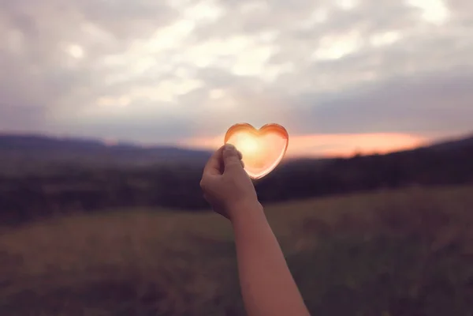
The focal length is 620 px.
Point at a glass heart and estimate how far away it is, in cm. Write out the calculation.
Position in the image: (258, 147)
Endpoints: (226, 133), (283, 156)
Size in pixels = √((283 - 226)² + (156 - 133)²) = 61 px
Actual size ≈ 9.5 cm
Distance = focal length · actual size / size in pixels = 620 · 9.5 / 61 = 96.6 cm
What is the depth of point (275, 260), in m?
0.682
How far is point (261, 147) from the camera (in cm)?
94.6
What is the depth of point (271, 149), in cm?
96.3
